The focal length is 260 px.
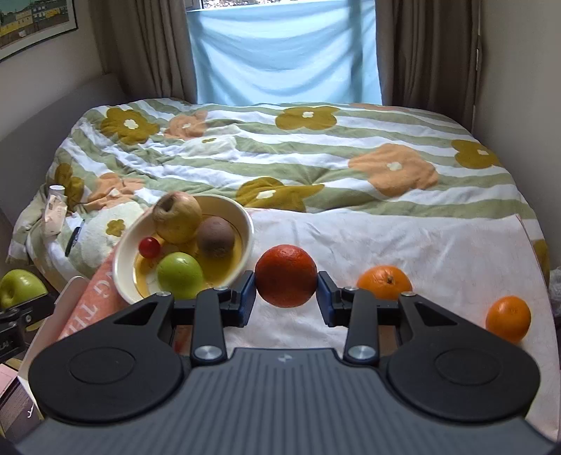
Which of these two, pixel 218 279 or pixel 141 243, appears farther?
pixel 141 243

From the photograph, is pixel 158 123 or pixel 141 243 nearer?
pixel 141 243

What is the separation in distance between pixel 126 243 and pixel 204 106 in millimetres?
1106

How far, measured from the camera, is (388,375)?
0.05 m

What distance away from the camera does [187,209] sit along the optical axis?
1.062 feet

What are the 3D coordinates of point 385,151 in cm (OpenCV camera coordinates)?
(35.0, -22.0, 83.1)

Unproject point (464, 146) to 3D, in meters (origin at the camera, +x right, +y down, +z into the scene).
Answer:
(0.718, -0.272, 0.827)

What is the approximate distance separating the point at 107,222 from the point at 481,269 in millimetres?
902

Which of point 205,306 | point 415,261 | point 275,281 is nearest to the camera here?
point 205,306

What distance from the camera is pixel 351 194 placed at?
0.68m

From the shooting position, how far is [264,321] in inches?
10.33

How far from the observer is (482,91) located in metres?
0.93

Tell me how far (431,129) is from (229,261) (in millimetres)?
1033

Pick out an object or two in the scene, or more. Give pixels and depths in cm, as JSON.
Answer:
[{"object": "shared fruit bowl", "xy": [123, 259], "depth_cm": 31.3}, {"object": "white cloth", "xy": [403, 238], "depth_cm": 32.6}]

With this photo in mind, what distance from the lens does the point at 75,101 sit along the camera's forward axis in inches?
38.80

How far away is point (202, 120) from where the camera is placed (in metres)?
1.16

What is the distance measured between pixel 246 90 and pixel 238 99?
0.273 feet

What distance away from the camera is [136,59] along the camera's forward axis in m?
1.21
